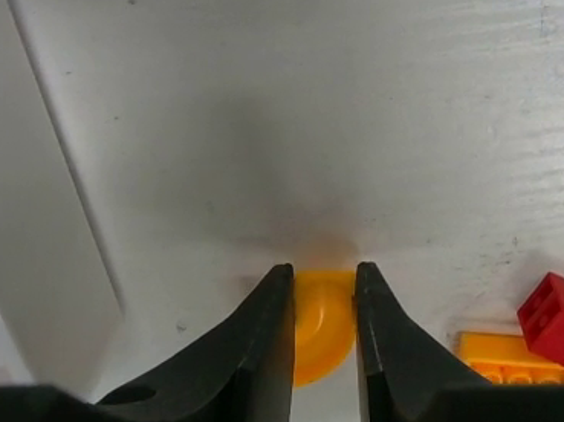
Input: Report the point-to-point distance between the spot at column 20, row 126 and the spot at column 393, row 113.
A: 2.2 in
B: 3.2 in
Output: B
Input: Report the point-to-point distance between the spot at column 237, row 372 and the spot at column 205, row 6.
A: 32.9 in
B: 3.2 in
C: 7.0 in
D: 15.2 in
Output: B
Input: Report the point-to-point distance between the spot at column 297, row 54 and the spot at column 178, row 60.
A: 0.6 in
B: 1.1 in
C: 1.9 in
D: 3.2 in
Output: B
